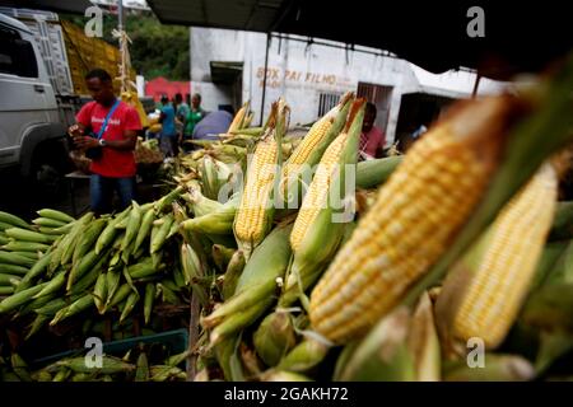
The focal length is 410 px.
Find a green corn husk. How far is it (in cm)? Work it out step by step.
Location: (325, 219)
Opposite edges: (287, 305), (363, 99)
Span in the image = sqrt((363 - 287)**2 + (305 - 99)**2) = 220 px
Actual span ~ 21.3 cm
Distance from the camera = focal length * actual span / span in the image = 410 * 21.3 / 220 = 39.7 cm
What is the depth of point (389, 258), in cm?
29.1
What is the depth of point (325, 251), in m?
0.396
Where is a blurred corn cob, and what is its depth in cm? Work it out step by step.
Location: (410, 211)
Opposite edges: (324, 333), (504, 97)
Span in the image = sqrt((504 - 324)**2 + (333 - 97)**2) = 297 px
Actual span ~ 20.5 cm
Distance from the camera = focal length * actual span / span in the image = 410 * 20.5 / 297 = 28.3 cm
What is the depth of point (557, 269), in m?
0.343
